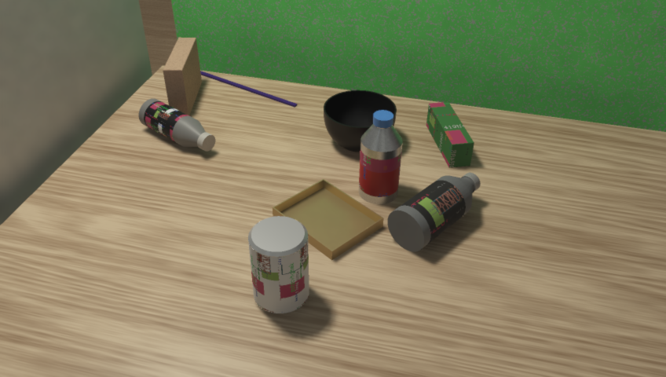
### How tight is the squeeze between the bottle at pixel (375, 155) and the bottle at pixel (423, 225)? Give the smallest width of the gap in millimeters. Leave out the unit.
48

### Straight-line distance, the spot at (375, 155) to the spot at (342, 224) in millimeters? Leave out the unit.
115

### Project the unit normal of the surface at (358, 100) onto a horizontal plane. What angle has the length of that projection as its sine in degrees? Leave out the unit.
83

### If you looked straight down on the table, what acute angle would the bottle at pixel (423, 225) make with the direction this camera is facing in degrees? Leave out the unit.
44

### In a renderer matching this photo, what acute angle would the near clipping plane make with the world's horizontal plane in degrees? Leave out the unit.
52

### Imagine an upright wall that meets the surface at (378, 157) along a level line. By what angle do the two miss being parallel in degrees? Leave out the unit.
0

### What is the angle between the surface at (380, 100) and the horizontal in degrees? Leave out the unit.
87

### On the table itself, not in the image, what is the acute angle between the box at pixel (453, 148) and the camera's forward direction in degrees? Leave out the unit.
10

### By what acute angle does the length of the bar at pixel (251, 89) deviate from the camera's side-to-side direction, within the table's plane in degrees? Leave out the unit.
32

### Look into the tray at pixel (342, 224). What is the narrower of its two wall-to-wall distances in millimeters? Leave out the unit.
103

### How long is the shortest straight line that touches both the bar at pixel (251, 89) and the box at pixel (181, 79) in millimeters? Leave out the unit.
23

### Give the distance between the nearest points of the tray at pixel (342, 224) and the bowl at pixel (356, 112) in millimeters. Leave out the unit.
91

